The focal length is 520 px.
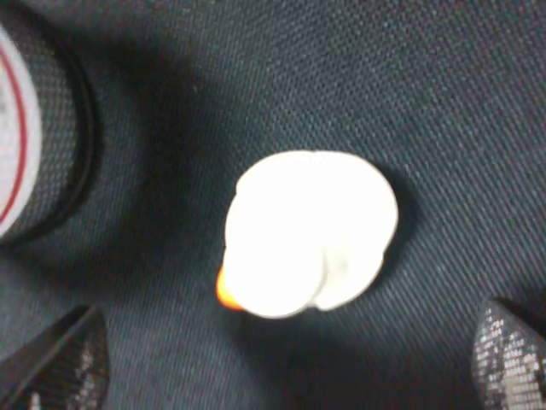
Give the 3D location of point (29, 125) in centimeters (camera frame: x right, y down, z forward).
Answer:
(-6.1, -2.0, 13.2)

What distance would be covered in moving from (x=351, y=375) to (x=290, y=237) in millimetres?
61

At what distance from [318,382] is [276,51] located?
105mm

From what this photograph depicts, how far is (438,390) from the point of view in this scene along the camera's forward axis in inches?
6.56

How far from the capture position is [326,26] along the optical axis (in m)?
0.150

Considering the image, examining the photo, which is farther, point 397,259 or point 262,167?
point 397,259

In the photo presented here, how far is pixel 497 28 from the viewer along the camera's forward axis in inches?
5.71

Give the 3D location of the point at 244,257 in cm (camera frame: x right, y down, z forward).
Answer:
(-0.8, 1.4, 13.8)

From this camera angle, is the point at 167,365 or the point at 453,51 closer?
the point at 453,51

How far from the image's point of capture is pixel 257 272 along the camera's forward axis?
136 mm

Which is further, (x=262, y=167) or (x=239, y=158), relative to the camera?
(x=239, y=158)

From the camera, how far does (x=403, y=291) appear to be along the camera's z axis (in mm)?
162

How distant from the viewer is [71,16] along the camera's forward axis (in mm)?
157

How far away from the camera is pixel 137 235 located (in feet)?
0.551

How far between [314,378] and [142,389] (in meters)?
0.058

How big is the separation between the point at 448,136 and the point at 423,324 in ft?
0.191

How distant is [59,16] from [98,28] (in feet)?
0.041

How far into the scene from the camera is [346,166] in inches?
5.44

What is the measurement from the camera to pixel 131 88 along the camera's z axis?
0.160 metres

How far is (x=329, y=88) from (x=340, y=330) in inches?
2.97

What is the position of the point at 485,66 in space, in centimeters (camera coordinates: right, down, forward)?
(5.9, -3.9, 14.7)
